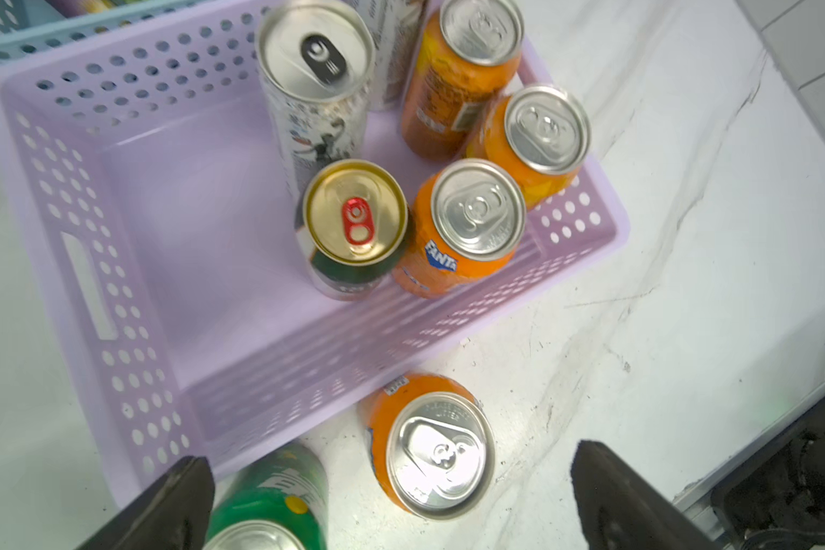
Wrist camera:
(1) For a person facing the camera, which one is on their left, the orange can near (x=469, y=55) or the green can near (x=264, y=538)?
Solution: the orange can
(2) Would a person facing the camera see the green can near (x=264, y=538) to the left of the orange can near (x=469, y=55)?
Solution: no
(3) Scanning this photo from top to bottom, which do you reach first, the green can near (x=264, y=538) or the orange can near (x=469, y=55)?
Solution: the orange can
